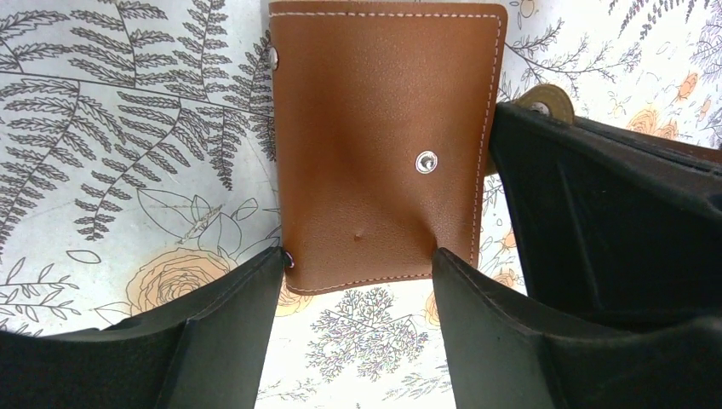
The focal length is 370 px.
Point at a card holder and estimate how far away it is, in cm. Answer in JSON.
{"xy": [386, 72], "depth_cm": 12.0}
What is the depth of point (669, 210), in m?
0.093
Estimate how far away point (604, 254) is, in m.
0.110
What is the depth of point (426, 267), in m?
0.156
